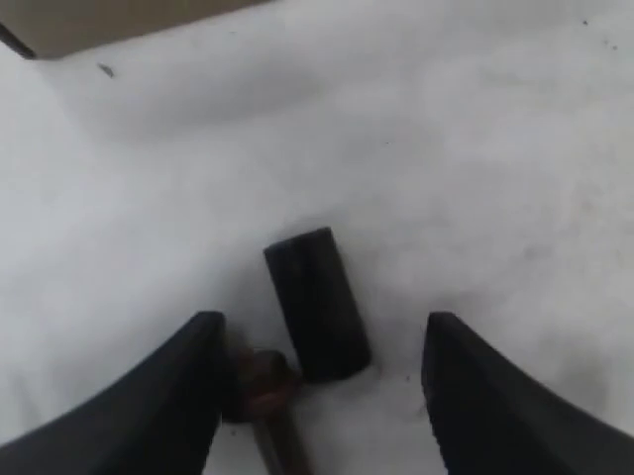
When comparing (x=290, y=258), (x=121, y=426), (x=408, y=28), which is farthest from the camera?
(x=408, y=28)

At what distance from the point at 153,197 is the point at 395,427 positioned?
0.086m

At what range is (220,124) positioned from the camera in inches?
4.92

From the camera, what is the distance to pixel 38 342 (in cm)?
11.8

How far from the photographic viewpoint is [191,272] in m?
0.123

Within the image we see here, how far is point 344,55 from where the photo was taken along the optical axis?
0.130m

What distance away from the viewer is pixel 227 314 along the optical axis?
12.4 cm

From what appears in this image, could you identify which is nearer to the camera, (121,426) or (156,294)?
(121,426)

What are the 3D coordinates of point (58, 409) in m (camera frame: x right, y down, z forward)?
(-0.039, 0.029, 0.075)

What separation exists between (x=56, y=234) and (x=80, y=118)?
0.095 ft

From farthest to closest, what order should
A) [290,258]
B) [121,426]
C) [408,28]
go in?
[408,28]
[290,258]
[121,426]

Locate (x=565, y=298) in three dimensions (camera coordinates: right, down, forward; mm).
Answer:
(68, 22, 135)

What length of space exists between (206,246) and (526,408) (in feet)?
0.259

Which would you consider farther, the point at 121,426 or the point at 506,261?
the point at 506,261

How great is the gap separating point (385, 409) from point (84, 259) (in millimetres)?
85

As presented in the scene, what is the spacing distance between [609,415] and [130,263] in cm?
10.3

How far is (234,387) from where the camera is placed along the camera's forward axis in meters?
0.115

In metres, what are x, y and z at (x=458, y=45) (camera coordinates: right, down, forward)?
(0.038, -0.047, 0.134)

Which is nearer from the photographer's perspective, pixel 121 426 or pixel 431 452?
pixel 121 426

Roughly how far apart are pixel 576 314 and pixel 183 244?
10.7cm

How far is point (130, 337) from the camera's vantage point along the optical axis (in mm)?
121

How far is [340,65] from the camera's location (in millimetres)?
129

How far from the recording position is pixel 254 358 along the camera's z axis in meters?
0.120
